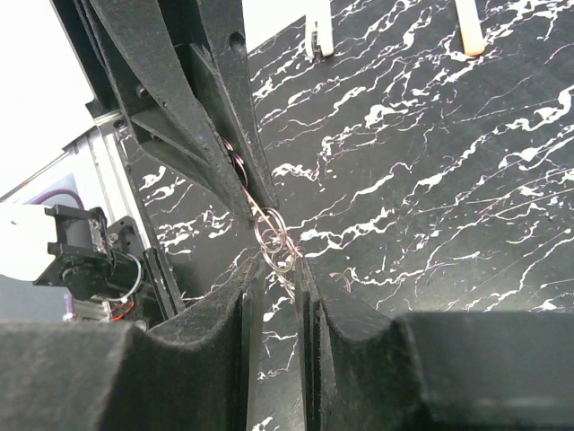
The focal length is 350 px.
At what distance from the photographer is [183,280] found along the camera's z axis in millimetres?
469

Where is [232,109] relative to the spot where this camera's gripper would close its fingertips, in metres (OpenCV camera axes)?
(-0.016, -0.065, 0.006)

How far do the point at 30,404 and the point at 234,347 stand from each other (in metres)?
0.051

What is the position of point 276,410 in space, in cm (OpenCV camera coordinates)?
(-1.2, 20.4, 37.2)

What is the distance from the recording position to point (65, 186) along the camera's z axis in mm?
616

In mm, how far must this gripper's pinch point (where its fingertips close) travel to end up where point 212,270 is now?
330

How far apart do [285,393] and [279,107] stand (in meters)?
0.393

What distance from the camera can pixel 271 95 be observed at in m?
0.554

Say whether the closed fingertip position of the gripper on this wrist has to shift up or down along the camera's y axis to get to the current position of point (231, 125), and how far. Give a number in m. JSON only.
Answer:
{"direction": "up", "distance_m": 0.059}

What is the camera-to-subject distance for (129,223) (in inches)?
20.71

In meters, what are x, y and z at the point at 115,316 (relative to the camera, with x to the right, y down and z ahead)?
(-0.232, 0.131, 0.471)

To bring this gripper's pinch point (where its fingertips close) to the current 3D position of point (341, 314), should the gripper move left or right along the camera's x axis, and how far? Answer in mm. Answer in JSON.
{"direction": "right", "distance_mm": 21}

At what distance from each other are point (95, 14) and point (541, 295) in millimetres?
415

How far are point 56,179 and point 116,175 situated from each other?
140 mm

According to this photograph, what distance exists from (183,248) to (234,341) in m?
0.434

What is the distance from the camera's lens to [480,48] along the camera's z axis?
468mm

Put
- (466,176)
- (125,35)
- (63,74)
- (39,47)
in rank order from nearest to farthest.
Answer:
(125,35) → (466,176) → (39,47) → (63,74)

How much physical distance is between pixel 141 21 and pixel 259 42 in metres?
0.541

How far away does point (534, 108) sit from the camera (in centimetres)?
42.2

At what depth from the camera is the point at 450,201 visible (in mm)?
407

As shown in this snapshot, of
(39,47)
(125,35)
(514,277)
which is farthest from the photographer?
(39,47)

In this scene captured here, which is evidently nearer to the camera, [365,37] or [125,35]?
[125,35]

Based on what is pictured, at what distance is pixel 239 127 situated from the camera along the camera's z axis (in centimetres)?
15.8

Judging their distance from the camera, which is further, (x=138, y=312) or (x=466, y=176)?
(x=138, y=312)

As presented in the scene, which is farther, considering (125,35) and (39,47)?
(39,47)

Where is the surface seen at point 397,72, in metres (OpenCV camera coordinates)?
(0.157, -0.209, 0.501)

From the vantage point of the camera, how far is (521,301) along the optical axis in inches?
13.67
